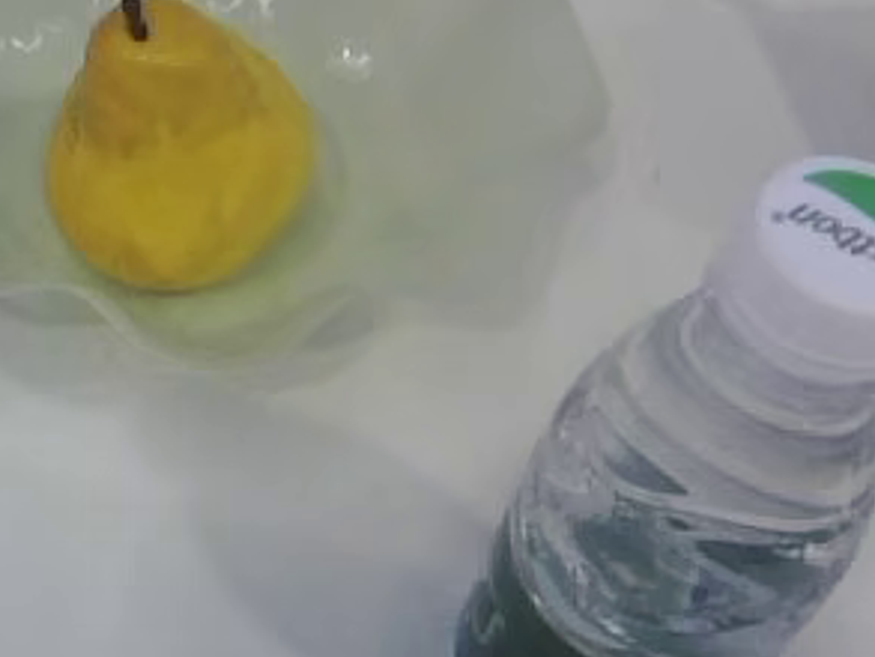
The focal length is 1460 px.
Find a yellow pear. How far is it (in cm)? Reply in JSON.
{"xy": [180, 156], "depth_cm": 36.6}
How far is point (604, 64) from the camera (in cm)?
48.7
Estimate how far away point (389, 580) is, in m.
0.37
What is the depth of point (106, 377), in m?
0.40
